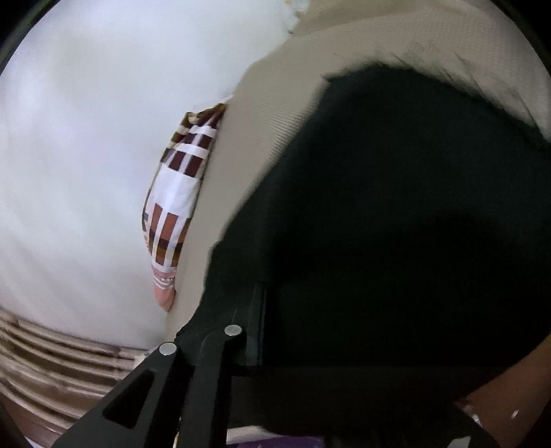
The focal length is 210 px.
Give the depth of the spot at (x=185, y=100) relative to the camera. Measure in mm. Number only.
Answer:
510
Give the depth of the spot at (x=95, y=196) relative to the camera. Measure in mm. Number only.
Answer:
563
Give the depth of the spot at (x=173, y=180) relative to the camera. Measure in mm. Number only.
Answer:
505
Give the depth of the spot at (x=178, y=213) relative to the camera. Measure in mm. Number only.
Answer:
522
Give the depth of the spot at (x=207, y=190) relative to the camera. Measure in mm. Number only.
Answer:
427
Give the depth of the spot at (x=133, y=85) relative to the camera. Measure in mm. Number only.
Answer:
418
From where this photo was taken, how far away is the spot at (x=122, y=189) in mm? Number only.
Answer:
597
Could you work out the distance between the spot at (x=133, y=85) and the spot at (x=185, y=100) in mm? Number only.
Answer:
187
